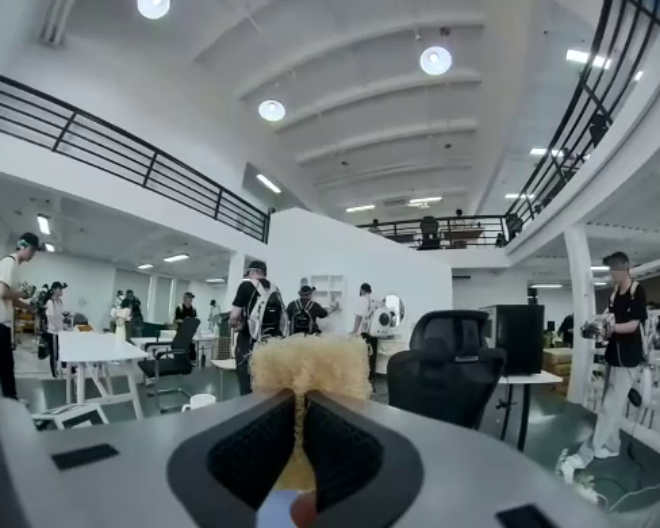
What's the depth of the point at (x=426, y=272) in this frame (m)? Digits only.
3.419

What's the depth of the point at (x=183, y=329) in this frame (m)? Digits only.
1.783

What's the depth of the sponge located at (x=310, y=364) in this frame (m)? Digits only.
0.099

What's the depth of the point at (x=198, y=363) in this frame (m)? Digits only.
2.778

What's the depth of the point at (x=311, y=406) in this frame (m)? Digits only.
0.086

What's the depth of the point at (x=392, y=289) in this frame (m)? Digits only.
3.500

